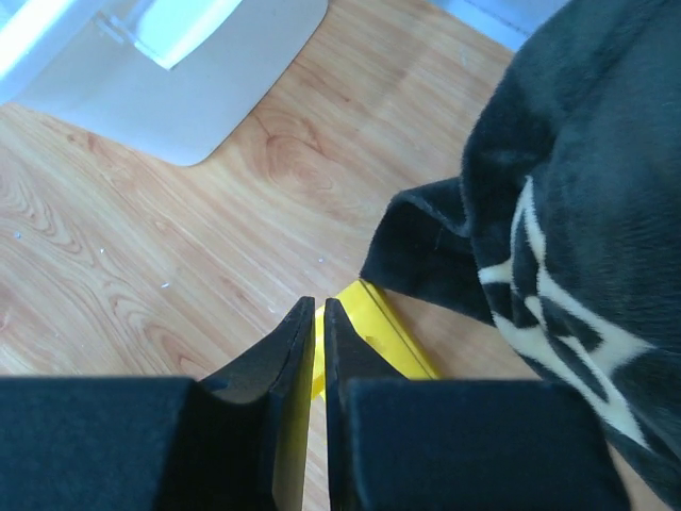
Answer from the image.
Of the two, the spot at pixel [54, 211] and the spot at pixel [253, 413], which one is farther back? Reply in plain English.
The spot at pixel [54, 211].
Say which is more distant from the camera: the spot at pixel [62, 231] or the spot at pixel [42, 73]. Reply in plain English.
the spot at pixel [62, 231]
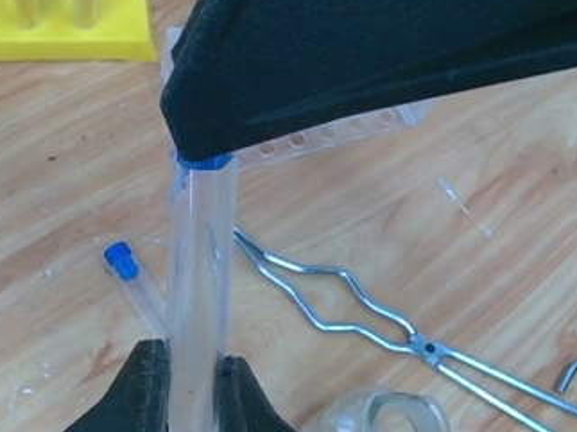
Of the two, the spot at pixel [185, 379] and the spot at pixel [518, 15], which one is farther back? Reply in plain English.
The spot at pixel [185, 379].
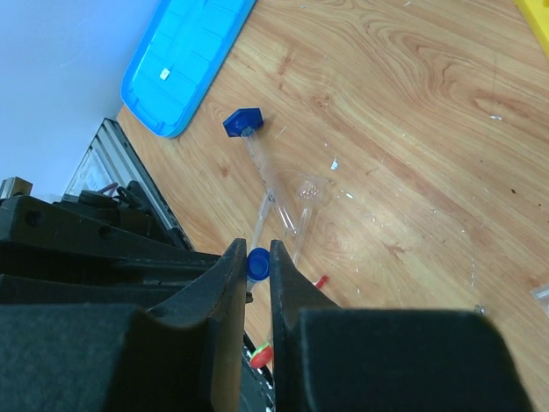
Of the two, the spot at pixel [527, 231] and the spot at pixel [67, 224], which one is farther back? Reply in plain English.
The spot at pixel [527, 231].
